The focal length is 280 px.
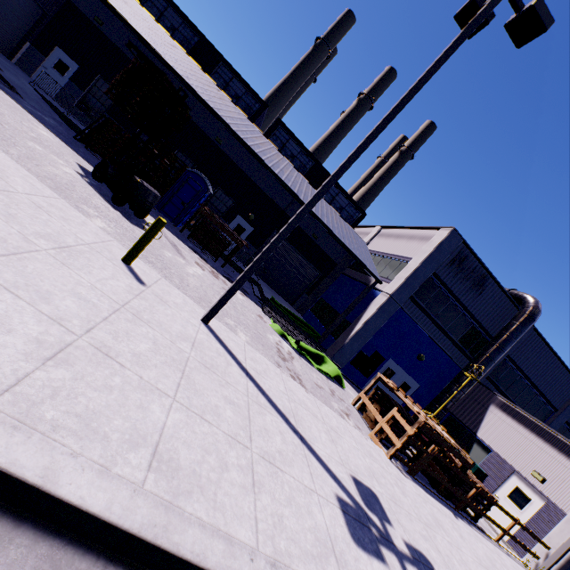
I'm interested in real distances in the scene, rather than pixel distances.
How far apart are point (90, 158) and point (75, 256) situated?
36.4ft

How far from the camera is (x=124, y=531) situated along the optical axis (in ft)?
6.68

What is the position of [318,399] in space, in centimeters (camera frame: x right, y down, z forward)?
(104, 355, 884)

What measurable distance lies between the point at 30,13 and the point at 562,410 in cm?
4131

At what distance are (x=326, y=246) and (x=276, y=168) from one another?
328 inches

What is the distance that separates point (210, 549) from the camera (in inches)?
92.7

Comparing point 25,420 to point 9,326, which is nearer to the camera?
point 25,420

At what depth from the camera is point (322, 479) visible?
186 inches

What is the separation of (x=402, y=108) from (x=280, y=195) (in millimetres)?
15339

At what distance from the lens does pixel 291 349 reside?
465 inches

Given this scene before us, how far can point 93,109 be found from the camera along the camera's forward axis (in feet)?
59.5

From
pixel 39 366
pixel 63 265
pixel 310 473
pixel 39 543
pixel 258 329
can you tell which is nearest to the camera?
pixel 39 543

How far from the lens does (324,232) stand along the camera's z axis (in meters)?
22.1

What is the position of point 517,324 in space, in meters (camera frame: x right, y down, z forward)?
(13.55, 2.31, 16.58)

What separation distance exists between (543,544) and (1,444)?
17125mm

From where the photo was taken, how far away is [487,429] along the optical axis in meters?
15.4

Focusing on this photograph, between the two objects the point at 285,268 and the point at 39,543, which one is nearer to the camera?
the point at 39,543

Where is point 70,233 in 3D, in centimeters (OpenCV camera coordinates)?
(-386, -92, 514)

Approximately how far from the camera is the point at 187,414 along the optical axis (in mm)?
3533

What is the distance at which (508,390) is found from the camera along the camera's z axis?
62.5 feet

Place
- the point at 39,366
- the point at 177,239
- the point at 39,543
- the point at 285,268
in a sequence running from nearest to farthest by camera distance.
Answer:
the point at 39,543, the point at 39,366, the point at 177,239, the point at 285,268

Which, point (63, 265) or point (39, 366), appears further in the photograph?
point (63, 265)

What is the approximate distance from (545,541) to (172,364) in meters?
16.3
